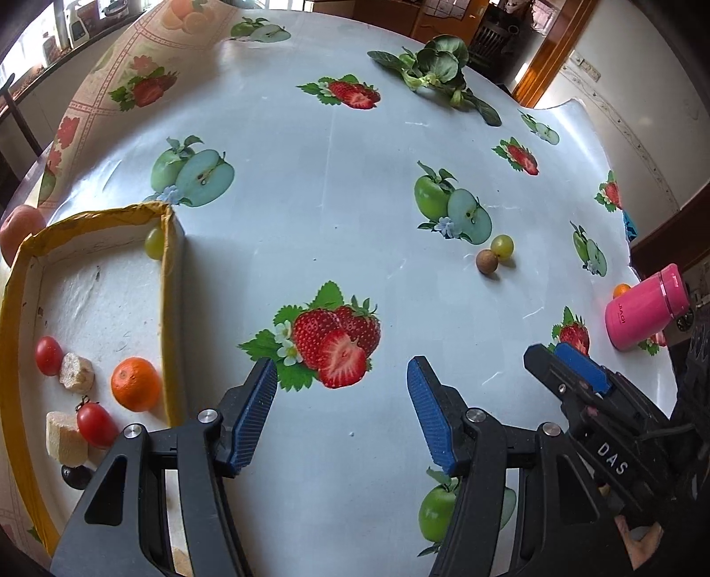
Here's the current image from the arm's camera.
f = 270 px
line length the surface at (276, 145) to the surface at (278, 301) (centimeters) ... 15
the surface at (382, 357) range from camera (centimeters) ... 18
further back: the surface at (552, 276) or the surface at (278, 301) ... surface at (552, 276)
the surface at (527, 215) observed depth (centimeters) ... 26
